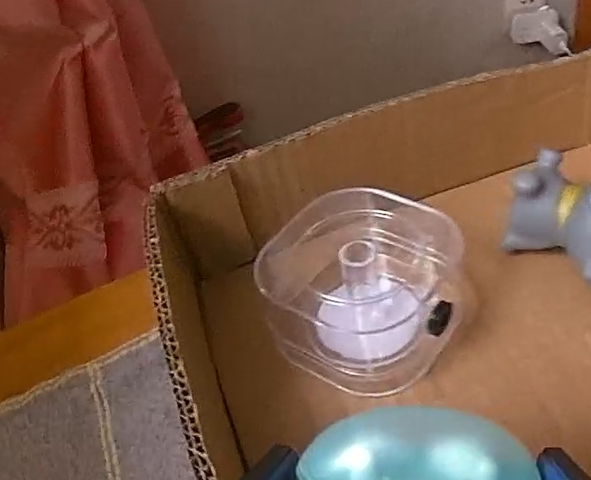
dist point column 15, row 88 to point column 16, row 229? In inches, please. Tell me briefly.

As the crow flies, point column 15, row 88 to point column 16, row 229 is 6.2in.

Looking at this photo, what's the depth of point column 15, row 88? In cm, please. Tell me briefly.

The distance from the camera to point column 15, row 88 is 58.3cm.

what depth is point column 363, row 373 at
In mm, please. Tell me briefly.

The camera sees point column 363, row 373 at a depth of 242mm.

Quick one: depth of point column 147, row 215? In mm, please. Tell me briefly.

The distance between the lens and point column 147, row 215 is 257mm.

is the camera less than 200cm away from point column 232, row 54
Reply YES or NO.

YES.

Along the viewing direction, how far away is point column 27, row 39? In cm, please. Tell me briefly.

Point column 27, row 39 lies at roughly 54.7cm from the camera.

